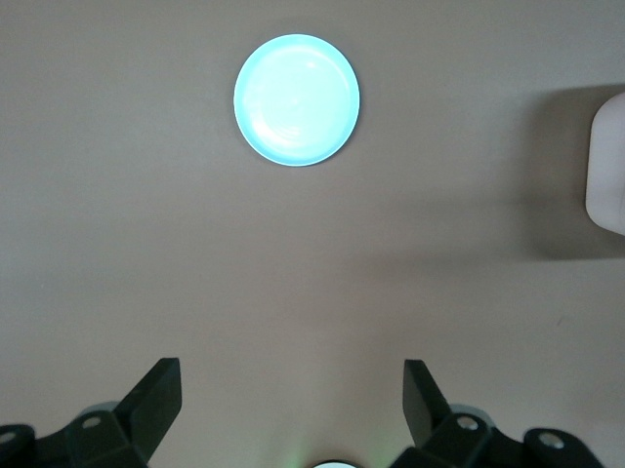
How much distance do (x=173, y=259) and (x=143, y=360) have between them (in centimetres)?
20.0

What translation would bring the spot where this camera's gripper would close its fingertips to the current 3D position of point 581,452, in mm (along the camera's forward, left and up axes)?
(-72, -76, 9)

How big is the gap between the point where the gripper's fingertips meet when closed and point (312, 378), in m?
0.527

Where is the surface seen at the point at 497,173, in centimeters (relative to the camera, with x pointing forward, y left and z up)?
(57.2, -27.6, 9.9)

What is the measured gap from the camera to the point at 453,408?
2.143ft

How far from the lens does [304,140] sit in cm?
57.5

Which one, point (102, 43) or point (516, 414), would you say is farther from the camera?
point (516, 414)

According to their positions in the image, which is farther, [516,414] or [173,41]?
[516,414]

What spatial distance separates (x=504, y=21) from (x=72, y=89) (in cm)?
65.4

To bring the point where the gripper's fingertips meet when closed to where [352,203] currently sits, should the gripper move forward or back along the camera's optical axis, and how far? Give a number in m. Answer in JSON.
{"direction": "forward", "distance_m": 0.431}

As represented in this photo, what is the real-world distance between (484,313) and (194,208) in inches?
19.79

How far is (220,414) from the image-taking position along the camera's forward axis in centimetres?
68.5

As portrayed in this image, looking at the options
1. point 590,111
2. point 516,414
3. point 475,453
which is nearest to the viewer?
point 475,453

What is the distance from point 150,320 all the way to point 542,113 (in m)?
0.709

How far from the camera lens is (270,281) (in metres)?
0.628

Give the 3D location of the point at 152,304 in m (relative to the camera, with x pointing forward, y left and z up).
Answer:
(0.650, 0.281, -0.115)

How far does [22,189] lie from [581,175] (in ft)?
2.918

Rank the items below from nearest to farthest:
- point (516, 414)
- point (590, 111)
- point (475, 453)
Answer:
point (475, 453), point (590, 111), point (516, 414)

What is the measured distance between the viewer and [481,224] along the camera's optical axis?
58.9 centimetres

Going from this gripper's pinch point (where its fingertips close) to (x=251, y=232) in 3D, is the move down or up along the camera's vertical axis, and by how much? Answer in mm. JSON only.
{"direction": "up", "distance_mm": 71}

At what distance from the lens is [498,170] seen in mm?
571

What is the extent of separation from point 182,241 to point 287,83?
0.992ft

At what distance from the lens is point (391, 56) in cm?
54.9

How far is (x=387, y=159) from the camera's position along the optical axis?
578mm

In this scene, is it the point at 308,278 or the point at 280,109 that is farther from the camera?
the point at 308,278

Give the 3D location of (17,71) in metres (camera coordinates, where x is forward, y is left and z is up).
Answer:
(0.587, 0.466, 0.260)

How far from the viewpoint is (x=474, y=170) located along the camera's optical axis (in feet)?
1.880
